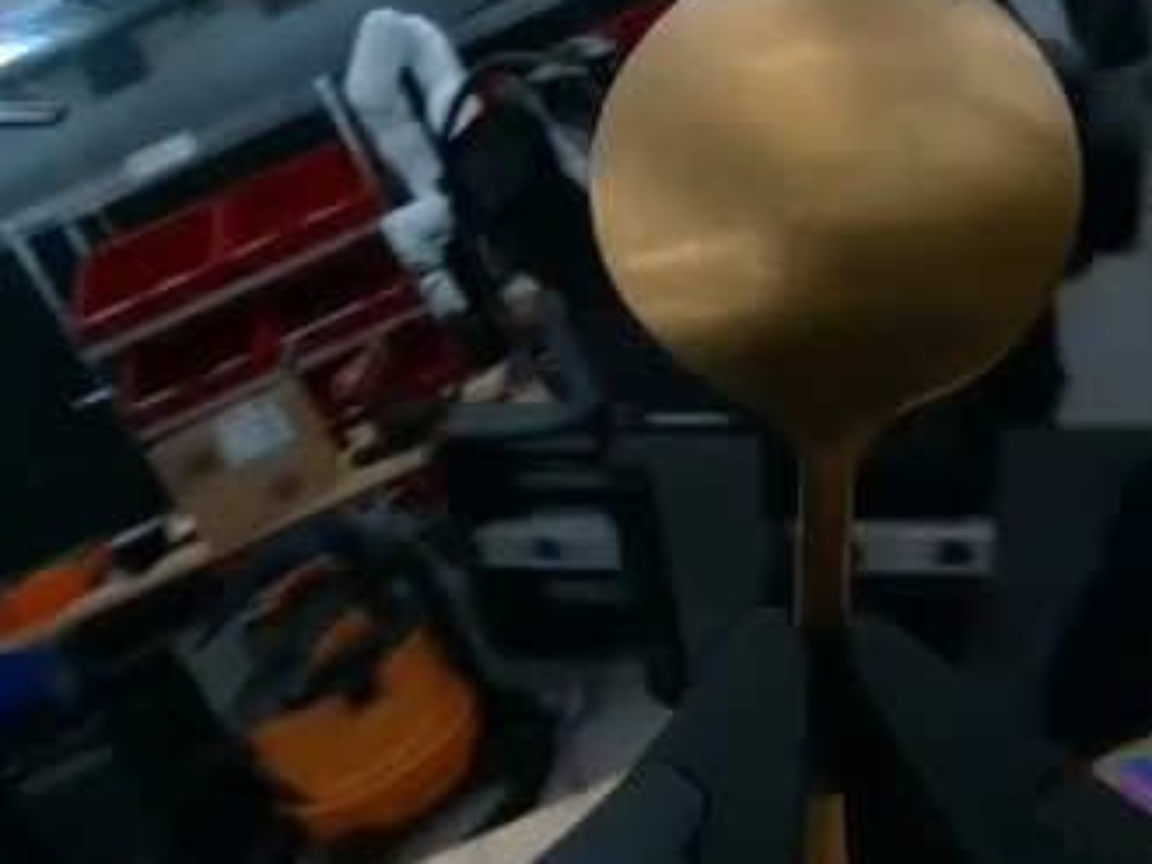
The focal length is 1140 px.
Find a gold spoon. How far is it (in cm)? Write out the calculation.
Pixel: (831, 176)
Opposite edges: (680, 359), (1077, 144)
Apparent size = sqrt((1077 - 680)**2 + (359 - 144)**2) = 451 px
Real size ~ 3.7 cm
Depth = focal length * real size / apparent size = 1140 * 3.7 / 451 = 9.4 cm
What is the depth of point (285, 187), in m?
3.95
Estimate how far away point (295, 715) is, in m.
2.62
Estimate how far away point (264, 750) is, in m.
2.68
